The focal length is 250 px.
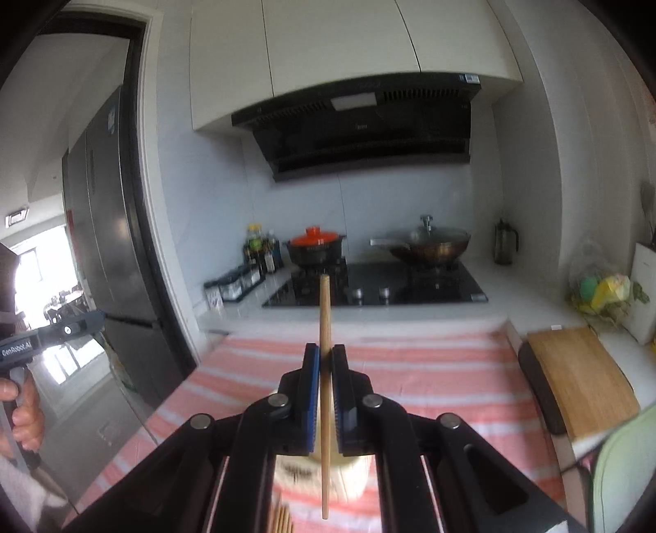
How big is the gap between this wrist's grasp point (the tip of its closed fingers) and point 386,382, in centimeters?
45.1

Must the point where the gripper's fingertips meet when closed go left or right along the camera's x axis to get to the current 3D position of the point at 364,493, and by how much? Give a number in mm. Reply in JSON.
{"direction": "right", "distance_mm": 62}

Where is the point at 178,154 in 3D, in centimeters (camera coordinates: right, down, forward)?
(-54.1, -48.1, 73.4)

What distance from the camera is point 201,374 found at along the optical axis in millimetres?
616

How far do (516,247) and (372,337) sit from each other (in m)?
0.747

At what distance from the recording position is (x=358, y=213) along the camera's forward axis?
3.715ft

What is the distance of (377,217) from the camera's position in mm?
1115

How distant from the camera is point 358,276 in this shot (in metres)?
0.993

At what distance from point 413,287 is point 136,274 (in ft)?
3.450

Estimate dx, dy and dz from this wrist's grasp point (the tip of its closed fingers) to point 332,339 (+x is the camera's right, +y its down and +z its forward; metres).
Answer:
(0.025, 0.122, 0.580)

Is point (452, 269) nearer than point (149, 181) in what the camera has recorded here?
No

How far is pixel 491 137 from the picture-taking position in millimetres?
812

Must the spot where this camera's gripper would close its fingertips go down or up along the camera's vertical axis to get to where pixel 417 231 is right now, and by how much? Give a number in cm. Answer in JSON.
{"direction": "up", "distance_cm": 21.6}

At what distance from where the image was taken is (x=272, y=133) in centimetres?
89.0

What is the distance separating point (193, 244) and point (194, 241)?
0.014 m

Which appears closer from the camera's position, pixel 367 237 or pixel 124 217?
pixel 124 217

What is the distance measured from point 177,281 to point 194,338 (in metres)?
0.221

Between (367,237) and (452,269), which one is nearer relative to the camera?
(452,269)

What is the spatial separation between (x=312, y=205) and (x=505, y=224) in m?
0.896

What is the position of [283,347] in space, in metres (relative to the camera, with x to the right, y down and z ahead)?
(-0.114, 0.186, 0.707)

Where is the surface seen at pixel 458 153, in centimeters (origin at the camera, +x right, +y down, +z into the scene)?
(55.4, -53.6, 83.0)

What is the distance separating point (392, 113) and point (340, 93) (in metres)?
0.242

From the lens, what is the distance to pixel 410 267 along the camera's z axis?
2.780 feet

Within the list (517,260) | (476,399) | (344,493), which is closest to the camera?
(344,493)

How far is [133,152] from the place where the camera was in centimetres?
58.6

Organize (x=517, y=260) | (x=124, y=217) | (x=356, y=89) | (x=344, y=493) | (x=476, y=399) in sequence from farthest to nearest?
(x=517, y=260), (x=124, y=217), (x=356, y=89), (x=476, y=399), (x=344, y=493)

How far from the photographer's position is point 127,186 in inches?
25.35
